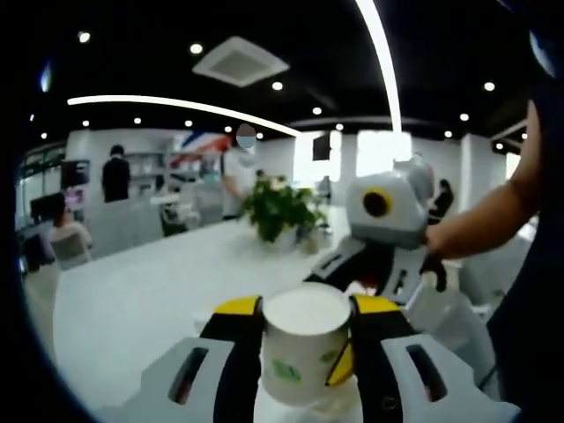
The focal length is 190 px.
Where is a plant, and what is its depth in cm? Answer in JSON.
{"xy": [277, 207], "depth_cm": 73.7}
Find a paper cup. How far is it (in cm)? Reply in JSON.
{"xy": [306, 334], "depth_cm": 7.8}
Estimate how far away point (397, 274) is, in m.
0.13
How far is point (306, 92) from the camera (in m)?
3.28
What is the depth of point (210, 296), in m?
0.48
